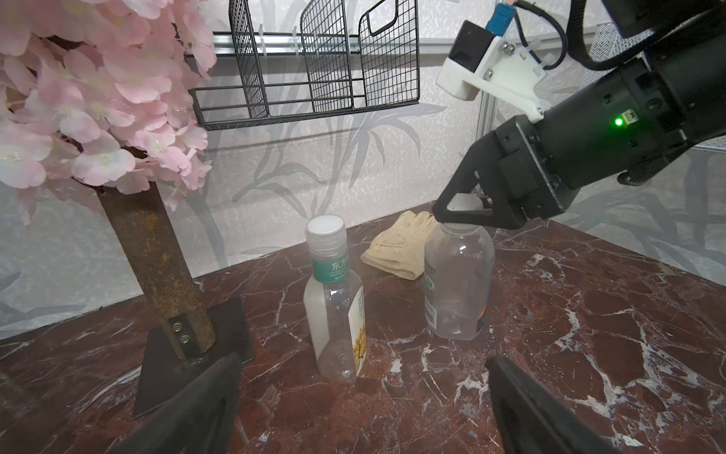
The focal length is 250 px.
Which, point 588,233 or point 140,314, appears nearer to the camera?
point 140,314

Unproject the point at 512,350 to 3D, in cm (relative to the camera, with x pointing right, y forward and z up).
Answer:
(21.1, 35.6, -16.4)

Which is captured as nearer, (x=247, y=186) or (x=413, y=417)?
(x=413, y=417)

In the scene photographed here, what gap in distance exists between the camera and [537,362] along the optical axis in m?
0.34

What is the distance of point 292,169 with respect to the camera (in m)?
0.59

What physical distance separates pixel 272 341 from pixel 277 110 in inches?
16.01

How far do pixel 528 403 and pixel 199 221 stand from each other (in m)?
0.61

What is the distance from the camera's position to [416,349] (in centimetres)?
36.6

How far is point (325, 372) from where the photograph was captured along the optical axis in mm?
328

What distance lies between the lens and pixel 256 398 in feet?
1.05

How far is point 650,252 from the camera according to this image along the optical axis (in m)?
0.56

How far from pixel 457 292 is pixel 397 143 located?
0.52 meters

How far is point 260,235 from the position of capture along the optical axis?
60.9 centimetres

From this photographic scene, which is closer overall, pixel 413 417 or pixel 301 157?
pixel 413 417

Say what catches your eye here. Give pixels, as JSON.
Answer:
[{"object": "rounder clear bottle", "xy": [458, 282]}, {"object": "green neck band", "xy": [331, 270]}]

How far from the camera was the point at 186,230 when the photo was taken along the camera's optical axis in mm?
530

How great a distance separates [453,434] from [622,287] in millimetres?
409

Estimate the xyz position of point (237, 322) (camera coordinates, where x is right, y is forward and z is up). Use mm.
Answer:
(-207, 423, -151)
